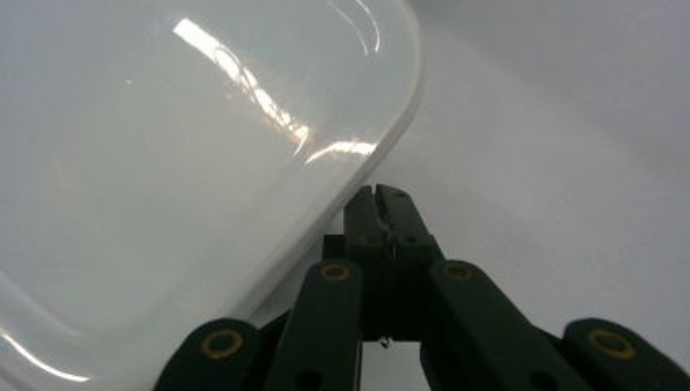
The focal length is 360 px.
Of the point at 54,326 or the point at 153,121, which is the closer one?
the point at 54,326

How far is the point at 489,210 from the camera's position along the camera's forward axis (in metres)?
0.147

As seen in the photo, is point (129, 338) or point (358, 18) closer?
point (129, 338)

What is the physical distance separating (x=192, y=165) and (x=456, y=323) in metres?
0.125

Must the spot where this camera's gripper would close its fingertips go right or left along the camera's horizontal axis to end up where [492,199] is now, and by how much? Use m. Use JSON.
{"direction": "right", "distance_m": 0.053}

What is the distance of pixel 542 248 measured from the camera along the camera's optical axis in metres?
0.145

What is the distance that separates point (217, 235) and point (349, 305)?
88 millimetres

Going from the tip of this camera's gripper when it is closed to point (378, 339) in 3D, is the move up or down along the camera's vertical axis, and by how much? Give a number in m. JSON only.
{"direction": "down", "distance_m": 0.026}

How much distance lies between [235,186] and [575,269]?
0.472 ft

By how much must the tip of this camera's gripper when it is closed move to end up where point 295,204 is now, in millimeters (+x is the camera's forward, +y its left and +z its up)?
(28, 28, 3)

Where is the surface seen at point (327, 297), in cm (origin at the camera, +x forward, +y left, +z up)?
(6.5, 0.3, -1.9)

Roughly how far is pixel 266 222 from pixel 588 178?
0.449 feet

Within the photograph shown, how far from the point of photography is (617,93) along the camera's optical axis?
157 mm

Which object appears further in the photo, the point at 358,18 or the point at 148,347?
the point at 358,18

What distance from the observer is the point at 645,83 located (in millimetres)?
158

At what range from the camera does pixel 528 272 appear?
14.3 cm

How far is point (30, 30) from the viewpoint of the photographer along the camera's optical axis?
15.6cm

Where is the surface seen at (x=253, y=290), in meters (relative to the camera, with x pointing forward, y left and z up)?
(0.132, 0.034, -0.036)

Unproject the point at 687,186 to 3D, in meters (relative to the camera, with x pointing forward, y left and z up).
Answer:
(0.151, -0.148, 0.004)

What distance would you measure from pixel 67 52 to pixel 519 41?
0.203 m

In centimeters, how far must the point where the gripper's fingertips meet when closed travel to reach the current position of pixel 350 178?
3.2

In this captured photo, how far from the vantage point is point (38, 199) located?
5.68 inches

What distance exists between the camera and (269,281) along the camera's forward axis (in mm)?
135

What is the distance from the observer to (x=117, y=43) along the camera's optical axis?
156 mm

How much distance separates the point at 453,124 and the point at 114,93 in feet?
0.484
